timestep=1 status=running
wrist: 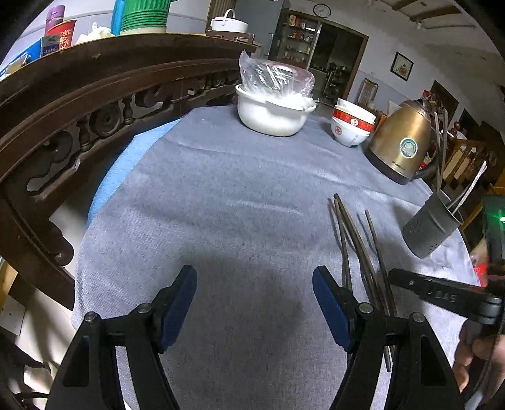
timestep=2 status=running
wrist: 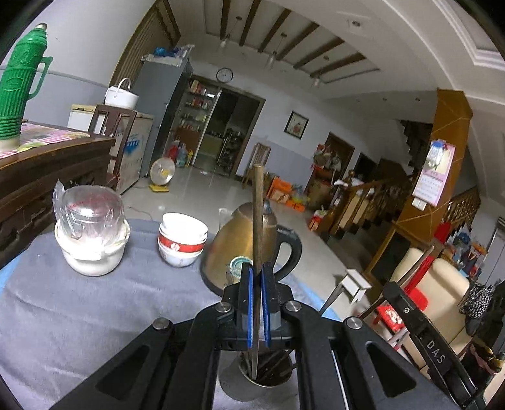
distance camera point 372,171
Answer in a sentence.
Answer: It's 525.3 cm away.
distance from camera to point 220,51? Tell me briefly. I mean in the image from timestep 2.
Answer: Close to 338.3 cm.
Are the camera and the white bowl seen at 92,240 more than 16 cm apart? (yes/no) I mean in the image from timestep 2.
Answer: Yes
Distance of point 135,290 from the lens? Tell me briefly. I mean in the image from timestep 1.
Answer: Estimated at 14.1 cm.
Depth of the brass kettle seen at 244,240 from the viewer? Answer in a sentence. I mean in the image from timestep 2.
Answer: It's roughly 39.9 cm from the lens.
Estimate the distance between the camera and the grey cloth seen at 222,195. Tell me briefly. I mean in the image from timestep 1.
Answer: Roughly 24.7 cm.
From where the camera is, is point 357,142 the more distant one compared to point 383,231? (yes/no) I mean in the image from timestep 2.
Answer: Yes
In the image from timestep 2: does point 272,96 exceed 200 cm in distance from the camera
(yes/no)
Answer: Yes
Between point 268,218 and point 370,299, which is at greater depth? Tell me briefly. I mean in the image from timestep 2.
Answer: Point 370,299.
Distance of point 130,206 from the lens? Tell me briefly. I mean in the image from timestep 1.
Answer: Depth: 20.2 cm.
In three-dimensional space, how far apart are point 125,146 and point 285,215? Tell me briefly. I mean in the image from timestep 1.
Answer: Around 30.5 cm.
